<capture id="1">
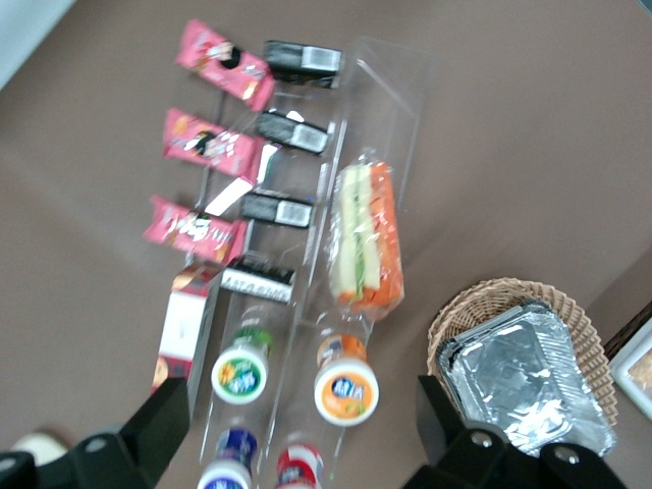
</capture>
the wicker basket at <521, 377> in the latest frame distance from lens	20.3 inches
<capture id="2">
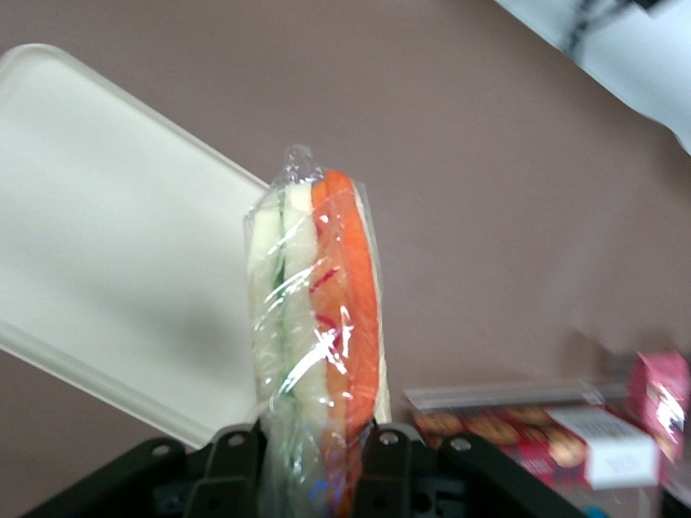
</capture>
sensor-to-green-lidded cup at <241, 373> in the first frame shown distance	15.3 inches
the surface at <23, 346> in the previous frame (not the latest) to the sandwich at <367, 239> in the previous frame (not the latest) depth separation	9.2 inches
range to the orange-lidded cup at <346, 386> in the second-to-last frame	12.9 inches
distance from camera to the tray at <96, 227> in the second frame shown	16.2 inches
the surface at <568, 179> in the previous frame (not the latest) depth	21.2 inches
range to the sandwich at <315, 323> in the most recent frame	5.5 inches
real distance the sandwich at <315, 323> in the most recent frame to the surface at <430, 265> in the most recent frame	13.9 inches
